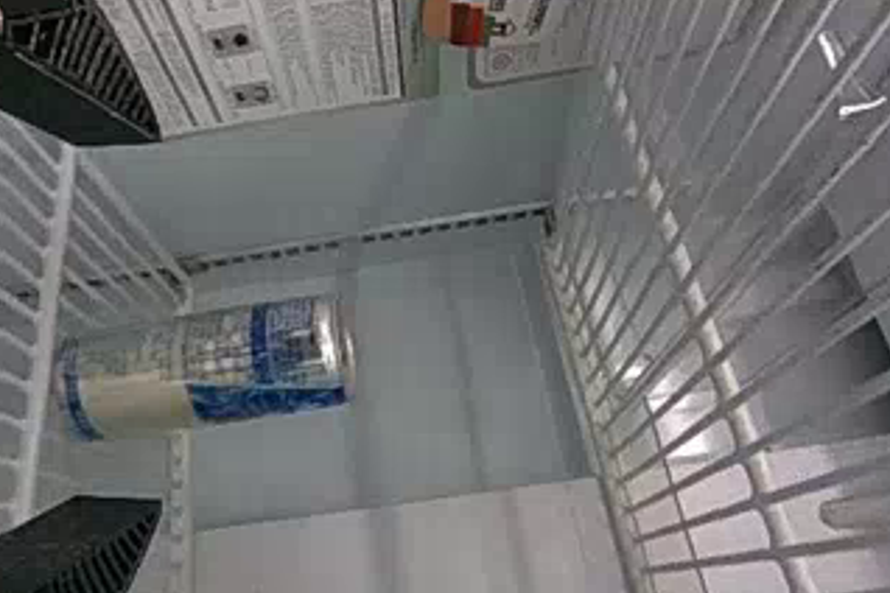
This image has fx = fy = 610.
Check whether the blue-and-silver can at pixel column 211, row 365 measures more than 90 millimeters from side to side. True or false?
False.
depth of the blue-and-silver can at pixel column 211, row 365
It's 10.4 inches away.
